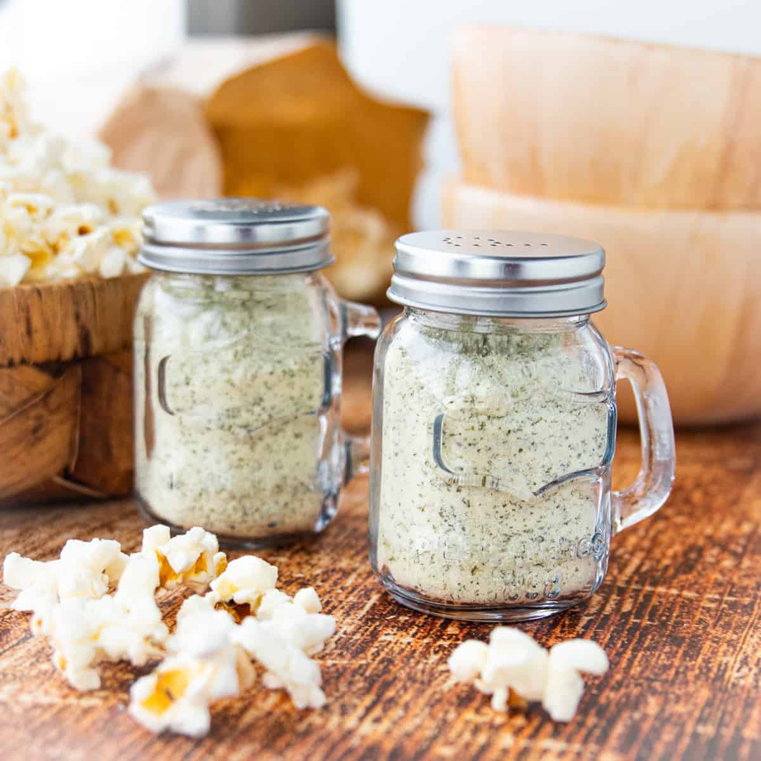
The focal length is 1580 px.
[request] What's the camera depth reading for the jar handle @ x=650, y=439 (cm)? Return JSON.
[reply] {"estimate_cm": 36.3}
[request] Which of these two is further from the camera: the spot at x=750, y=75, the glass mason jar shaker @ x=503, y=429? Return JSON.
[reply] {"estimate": "spot at x=750, y=75"}
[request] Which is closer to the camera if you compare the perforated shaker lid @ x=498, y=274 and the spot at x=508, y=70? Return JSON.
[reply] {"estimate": "perforated shaker lid @ x=498, y=274"}
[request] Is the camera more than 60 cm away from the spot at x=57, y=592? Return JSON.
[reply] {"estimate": false}
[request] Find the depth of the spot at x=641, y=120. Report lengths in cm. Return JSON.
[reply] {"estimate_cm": 42.0}
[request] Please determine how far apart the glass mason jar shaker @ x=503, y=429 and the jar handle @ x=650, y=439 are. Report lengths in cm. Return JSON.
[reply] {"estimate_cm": 5.2}
